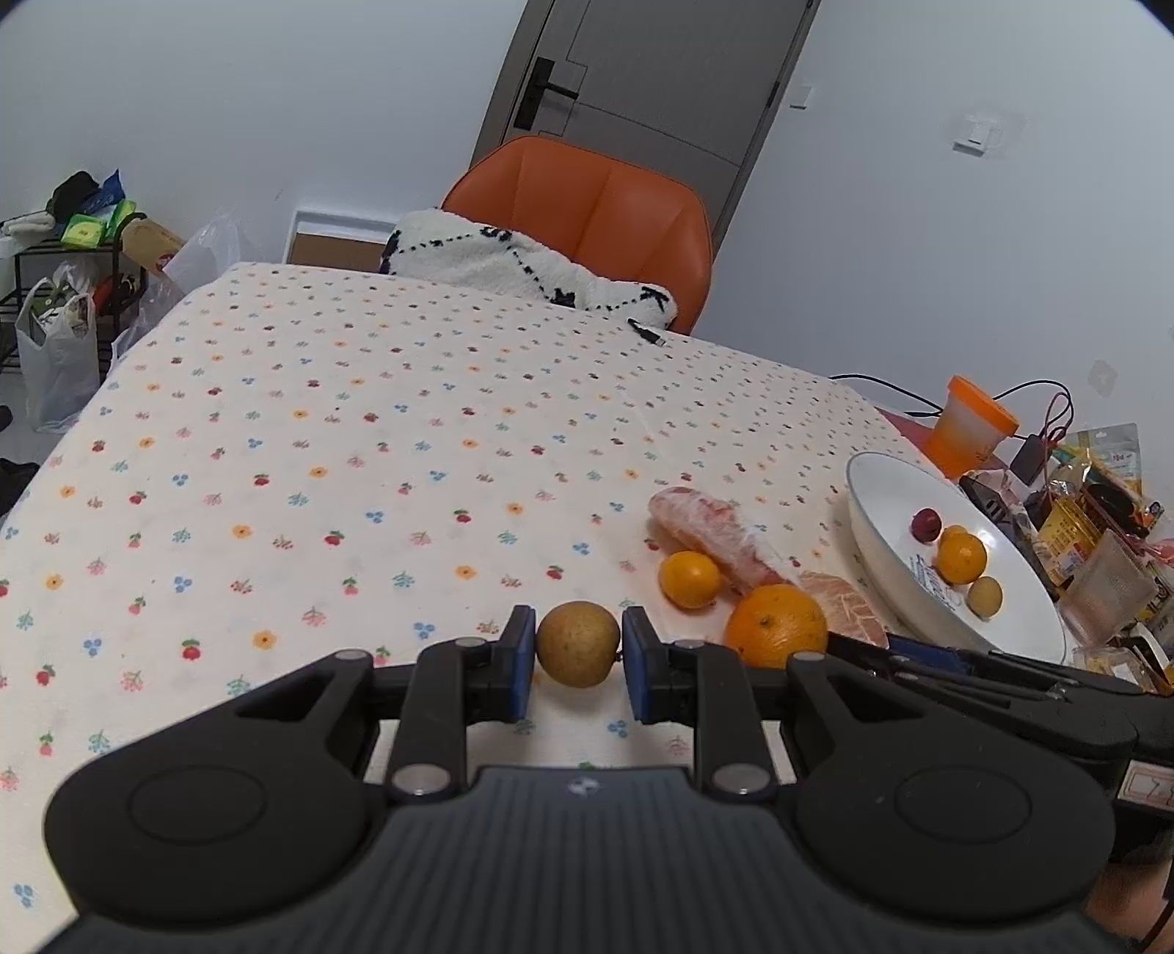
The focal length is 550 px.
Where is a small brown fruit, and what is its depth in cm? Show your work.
Position in the image: (578, 644)
Edges: (578, 601), (578, 688)
Span in pixels = 688 - 601 = 87 px
Actual span ≈ 2.4 cm
Distance = focal length * actual span / span in pixels = 550 * 2.4 / 87 = 15.2 cm
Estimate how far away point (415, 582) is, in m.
0.19
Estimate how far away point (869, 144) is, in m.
1.09
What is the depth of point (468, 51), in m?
1.14
